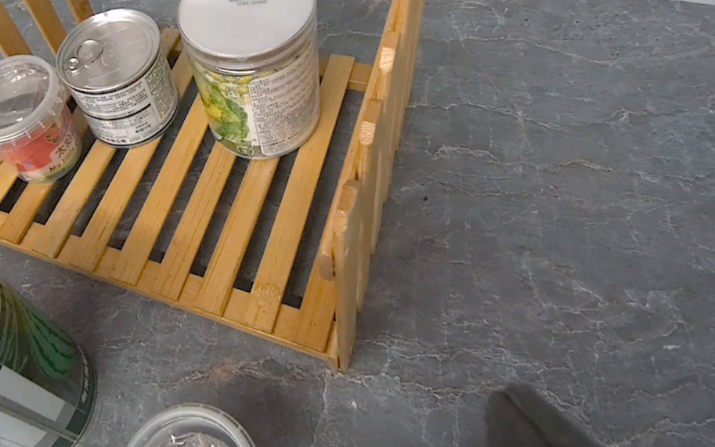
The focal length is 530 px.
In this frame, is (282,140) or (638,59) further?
(638,59)

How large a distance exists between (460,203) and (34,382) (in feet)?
0.918

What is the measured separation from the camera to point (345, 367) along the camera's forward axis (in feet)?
1.077

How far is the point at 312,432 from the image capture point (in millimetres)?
316

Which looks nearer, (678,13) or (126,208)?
(126,208)

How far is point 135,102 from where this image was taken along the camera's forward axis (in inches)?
13.37

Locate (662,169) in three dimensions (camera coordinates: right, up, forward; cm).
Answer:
(19.5, 3.8, 40.4)

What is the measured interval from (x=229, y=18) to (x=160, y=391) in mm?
215

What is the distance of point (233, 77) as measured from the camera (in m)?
0.298

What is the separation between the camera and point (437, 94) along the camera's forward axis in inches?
16.87

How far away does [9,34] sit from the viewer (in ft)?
1.100

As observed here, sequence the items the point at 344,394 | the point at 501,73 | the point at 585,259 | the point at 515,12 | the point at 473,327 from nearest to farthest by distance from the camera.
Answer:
the point at 344,394 → the point at 473,327 → the point at 585,259 → the point at 501,73 → the point at 515,12

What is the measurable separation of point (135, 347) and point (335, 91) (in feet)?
0.733

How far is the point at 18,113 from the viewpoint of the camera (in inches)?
11.99

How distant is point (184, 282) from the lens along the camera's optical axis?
0.329 m

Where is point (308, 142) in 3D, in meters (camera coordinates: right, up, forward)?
(-0.037, 0.055, 0.380)

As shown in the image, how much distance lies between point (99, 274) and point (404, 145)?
0.234 metres

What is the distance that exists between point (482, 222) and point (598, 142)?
0.346 feet

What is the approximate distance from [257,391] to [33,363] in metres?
0.129

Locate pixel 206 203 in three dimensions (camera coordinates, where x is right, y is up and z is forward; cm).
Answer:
(-10.5, 1.3, 35.3)

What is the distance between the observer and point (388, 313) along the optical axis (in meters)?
0.349

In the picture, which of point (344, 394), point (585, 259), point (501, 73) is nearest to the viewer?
point (344, 394)

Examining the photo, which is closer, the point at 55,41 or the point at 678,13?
the point at 55,41
